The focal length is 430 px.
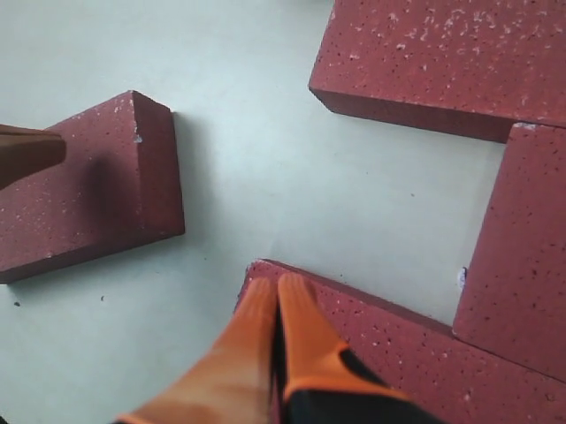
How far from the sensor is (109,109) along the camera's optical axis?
0.358m

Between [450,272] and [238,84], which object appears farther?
[238,84]

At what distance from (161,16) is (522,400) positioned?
1.395 feet

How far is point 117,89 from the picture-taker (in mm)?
444

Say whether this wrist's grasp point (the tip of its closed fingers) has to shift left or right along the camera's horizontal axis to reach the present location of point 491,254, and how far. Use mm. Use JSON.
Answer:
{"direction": "right", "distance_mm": 108}

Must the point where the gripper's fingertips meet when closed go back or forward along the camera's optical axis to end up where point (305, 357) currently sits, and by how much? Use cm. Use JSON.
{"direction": "back", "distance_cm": 4.2}

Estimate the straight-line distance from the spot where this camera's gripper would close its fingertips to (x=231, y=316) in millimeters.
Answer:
230

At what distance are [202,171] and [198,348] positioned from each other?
0.475 ft

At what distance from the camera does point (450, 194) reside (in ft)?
0.934

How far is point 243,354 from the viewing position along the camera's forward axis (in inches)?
3.08

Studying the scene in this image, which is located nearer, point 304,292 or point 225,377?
point 225,377

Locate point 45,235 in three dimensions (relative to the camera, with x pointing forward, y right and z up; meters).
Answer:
(0.368, -0.197, -0.035)

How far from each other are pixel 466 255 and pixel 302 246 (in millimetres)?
112

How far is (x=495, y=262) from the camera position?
0.224 meters

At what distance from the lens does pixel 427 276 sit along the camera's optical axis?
0.924ft

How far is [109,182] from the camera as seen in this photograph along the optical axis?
13.55 inches

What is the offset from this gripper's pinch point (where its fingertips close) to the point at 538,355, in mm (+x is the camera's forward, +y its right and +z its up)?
(88, 122, -45)

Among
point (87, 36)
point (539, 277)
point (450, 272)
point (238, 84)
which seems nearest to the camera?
point (539, 277)

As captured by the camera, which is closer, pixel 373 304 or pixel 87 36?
pixel 373 304

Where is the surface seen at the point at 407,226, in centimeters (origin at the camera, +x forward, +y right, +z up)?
(29.3, 8.4, -2.2)

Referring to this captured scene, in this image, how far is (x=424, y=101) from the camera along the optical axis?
257mm

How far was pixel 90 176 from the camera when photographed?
0.355m

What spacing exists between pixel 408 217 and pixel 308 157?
8.8 cm

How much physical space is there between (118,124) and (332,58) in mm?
178

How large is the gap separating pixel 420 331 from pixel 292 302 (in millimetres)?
158

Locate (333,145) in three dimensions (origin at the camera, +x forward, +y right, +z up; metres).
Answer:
(0.327, 0.039, 0.036)

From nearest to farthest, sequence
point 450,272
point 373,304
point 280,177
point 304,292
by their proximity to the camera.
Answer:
point 304,292 < point 373,304 < point 450,272 < point 280,177
